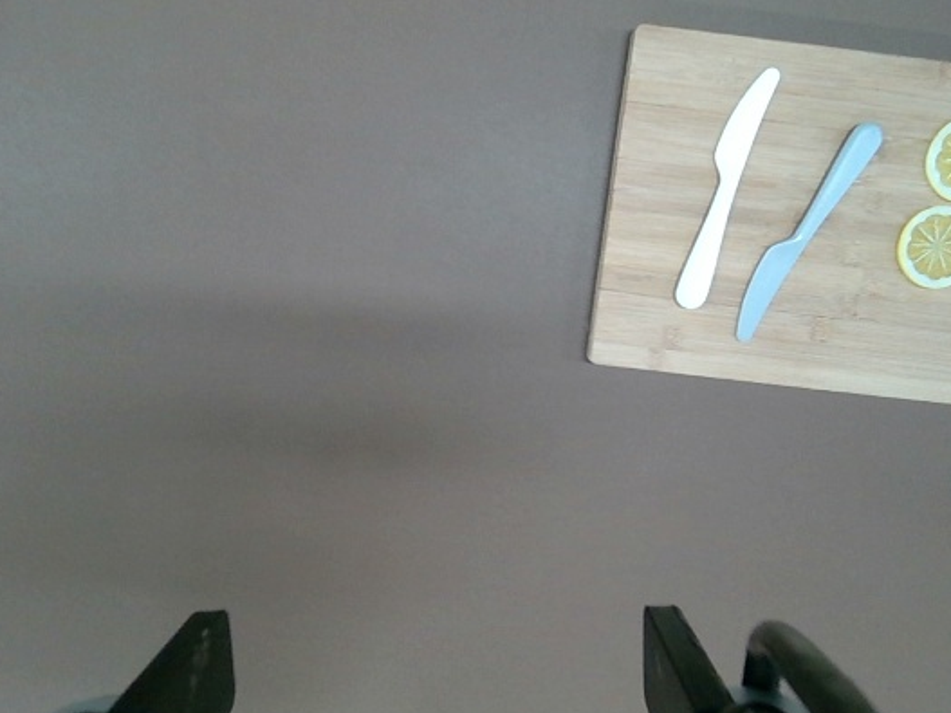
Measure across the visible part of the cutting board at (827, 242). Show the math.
Actual size ≈ 23.8 cm
Edge pixels: (810, 386), (851, 51)
Size in pixels = √((851 - 810)² + (386 - 51)²) = 337 px
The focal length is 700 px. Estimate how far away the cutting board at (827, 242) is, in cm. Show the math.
Depth = focal length × actual size / size in pixels = 700 × 23.8 / 337 = 49.4 cm
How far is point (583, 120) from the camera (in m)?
0.50
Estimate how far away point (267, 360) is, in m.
0.53
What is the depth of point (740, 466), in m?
0.54
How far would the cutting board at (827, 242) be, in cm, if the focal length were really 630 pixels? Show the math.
Depth = focal length × actual size / size in pixels = 630 × 23.8 / 337 = 44.5 cm
